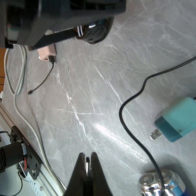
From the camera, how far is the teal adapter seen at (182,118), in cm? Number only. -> 12.5
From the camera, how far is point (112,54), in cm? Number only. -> 20.2
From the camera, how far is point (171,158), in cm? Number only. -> 16.6
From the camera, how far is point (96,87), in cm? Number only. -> 22.0
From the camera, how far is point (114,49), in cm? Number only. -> 20.0
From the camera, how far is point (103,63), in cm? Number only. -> 21.1
